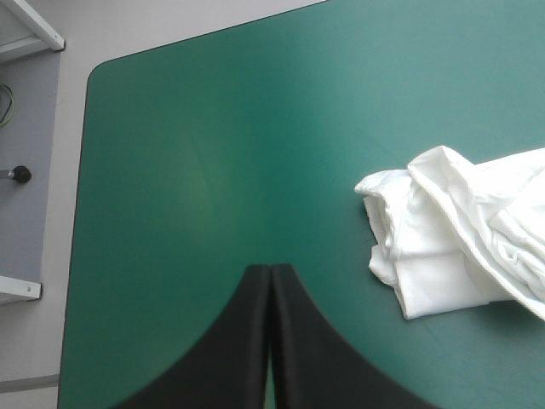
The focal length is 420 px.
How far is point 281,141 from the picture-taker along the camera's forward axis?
510 mm

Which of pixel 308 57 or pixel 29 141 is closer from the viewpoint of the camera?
pixel 308 57

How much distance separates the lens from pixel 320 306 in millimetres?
422

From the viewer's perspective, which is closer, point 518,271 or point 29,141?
point 518,271

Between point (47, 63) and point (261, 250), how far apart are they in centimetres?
195.1

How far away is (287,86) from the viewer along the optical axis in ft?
1.768

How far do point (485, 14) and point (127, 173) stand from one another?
48.1 centimetres

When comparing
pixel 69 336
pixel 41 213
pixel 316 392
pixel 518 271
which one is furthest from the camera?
pixel 41 213

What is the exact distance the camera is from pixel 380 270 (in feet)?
1.337

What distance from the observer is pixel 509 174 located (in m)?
0.415

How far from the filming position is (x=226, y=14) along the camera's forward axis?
181.0cm

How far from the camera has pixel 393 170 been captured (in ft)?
1.458

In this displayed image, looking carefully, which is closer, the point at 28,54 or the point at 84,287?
the point at 84,287

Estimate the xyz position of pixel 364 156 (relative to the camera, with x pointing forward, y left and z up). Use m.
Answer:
(0.473, -0.107, 0.031)

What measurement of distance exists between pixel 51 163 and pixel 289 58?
1494mm

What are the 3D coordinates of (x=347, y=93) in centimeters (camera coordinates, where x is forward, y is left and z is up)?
(51.1, -9.5, 11.0)

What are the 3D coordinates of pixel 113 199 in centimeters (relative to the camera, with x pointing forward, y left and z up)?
(54.2, 19.9, -2.1)

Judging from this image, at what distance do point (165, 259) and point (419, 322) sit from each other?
0.279 metres

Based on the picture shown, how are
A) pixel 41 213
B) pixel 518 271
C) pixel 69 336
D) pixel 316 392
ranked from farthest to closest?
1. pixel 41 213
2. pixel 69 336
3. pixel 518 271
4. pixel 316 392

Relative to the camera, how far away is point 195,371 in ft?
0.223

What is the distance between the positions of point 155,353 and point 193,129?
0.894 feet

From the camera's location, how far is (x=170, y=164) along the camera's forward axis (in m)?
0.540

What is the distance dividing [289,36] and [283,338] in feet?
1.776
